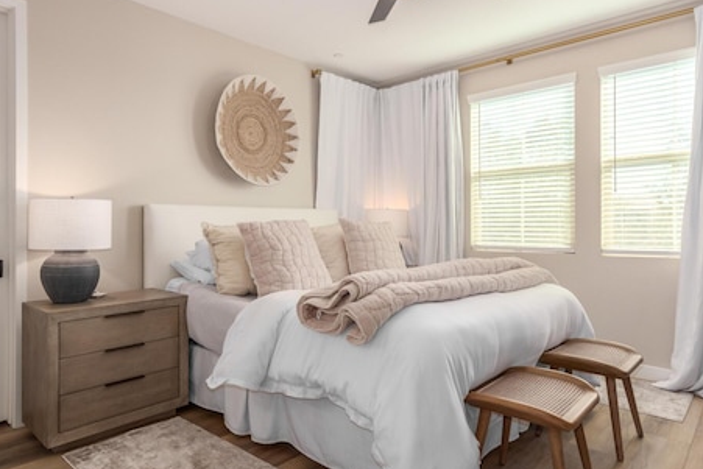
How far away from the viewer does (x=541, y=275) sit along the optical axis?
2.90m

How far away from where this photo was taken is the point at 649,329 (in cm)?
366

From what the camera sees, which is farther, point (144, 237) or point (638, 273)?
point (638, 273)

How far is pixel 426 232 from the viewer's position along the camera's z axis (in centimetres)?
456

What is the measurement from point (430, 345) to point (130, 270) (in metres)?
2.12

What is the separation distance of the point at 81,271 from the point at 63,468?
904mm

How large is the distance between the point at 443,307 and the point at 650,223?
2.37 meters

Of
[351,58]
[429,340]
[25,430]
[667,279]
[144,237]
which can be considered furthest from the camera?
[351,58]

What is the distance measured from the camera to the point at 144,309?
249 cm

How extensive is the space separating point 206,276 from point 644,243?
306 centimetres

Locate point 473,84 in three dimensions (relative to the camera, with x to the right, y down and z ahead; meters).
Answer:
(1.06, -1.33, 4.42)

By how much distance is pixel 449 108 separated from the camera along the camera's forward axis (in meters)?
4.45

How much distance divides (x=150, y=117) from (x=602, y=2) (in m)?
3.10

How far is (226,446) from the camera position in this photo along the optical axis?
2.29m

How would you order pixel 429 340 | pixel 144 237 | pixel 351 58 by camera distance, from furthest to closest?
pixel 351 58, pixel 144 237, pixel 429 340

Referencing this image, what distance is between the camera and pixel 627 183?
374 centimetres

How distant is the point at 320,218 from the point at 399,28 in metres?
1.64

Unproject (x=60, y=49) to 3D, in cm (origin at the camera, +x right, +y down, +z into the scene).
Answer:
(-170, -108, 262)

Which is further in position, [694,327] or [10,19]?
[694,327]

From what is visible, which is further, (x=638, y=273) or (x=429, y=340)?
(x=638, y=273)

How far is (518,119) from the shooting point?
4209 millimetres

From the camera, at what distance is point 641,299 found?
3.69 metres

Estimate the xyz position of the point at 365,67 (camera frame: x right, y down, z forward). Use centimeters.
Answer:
(11, -156, 452)
